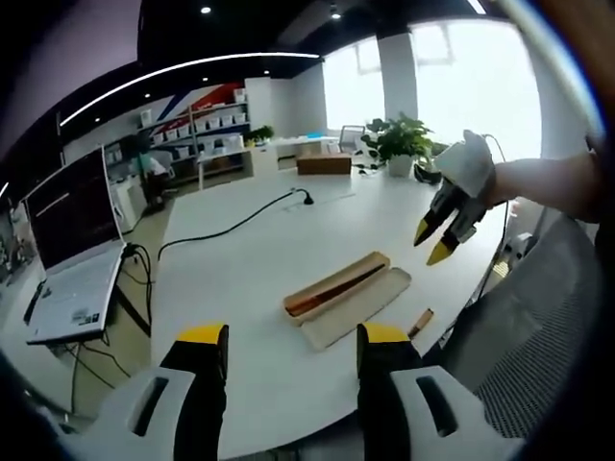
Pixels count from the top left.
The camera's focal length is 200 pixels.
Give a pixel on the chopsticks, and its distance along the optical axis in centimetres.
(334, 292), 36 centimetres

